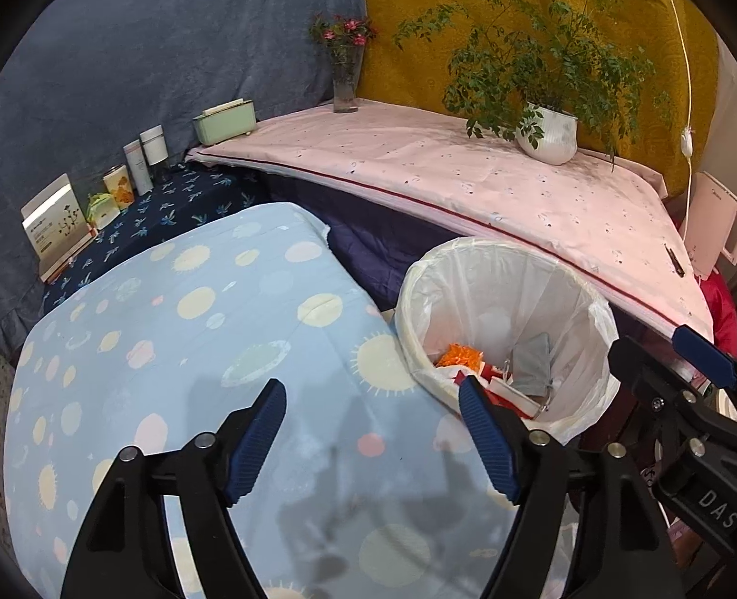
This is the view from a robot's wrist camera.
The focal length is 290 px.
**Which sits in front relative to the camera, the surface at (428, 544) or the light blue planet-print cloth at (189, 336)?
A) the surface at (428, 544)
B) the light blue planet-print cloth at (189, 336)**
A

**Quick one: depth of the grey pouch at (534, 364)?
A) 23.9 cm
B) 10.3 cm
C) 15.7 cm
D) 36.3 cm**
D

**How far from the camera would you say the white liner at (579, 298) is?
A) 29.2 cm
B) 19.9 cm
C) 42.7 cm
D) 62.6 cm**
A

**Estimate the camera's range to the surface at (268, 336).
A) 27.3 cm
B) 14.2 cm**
A

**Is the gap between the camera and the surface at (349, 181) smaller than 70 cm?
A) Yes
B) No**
A

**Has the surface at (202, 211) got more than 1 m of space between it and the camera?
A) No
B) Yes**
A

